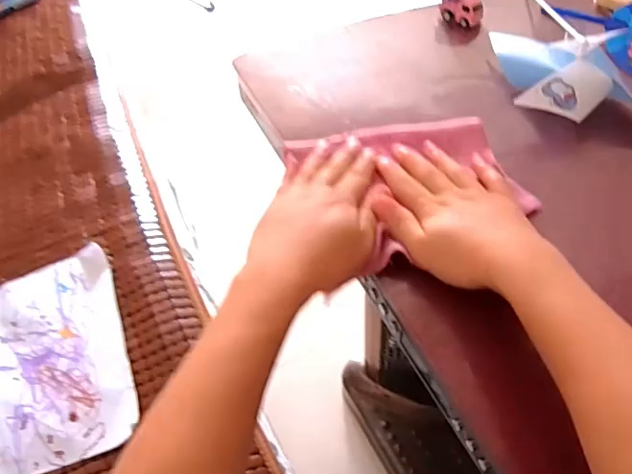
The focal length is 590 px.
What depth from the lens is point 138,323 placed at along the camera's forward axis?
723 millimetres

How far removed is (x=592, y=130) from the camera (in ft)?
1.64

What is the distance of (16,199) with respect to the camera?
0.90 m

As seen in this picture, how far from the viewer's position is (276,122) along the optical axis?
1.740 feet

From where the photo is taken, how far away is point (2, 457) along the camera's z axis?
61.0 cm

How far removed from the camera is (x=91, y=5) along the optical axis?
1.95 m

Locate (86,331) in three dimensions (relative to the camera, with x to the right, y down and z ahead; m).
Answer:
(-0.296, 0.115, 0.710)

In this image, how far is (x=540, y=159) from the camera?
48.1 cm

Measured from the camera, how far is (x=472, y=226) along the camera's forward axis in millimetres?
366

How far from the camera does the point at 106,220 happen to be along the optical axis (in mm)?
842

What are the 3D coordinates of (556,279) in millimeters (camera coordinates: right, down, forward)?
(131, 22, 303)
